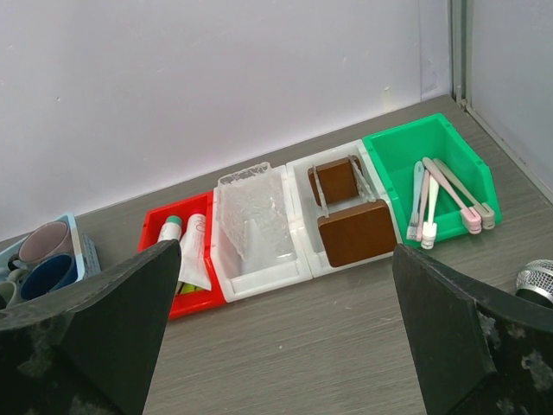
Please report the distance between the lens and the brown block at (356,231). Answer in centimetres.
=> 40.4 centimetres
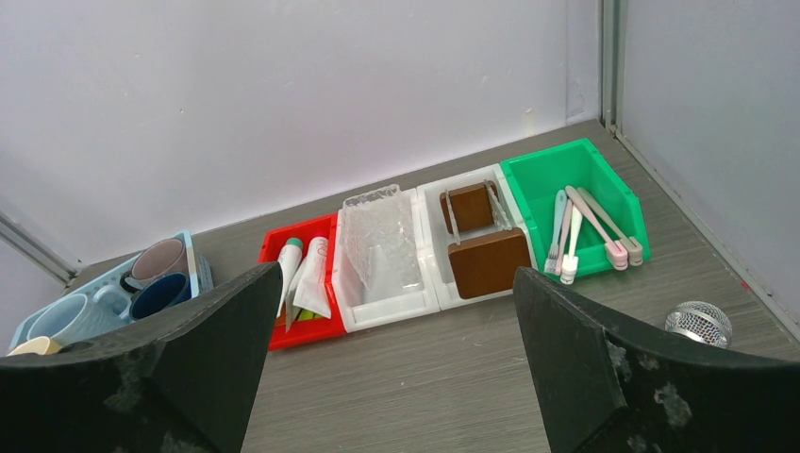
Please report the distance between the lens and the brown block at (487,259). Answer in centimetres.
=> 40.8 centimetres
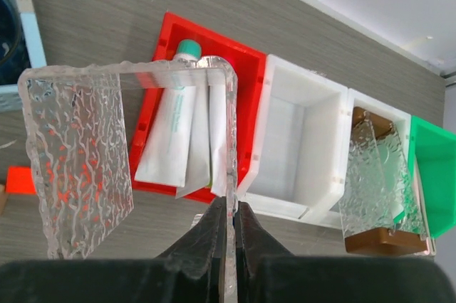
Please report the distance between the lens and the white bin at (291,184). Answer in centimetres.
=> 44.1 centimetres
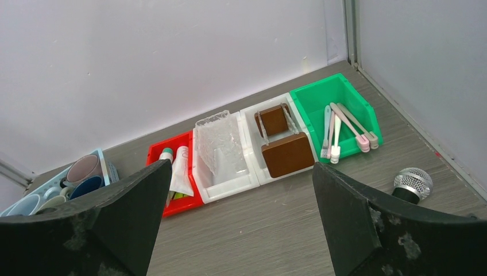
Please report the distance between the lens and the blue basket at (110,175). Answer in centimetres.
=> 61.2 centimetres
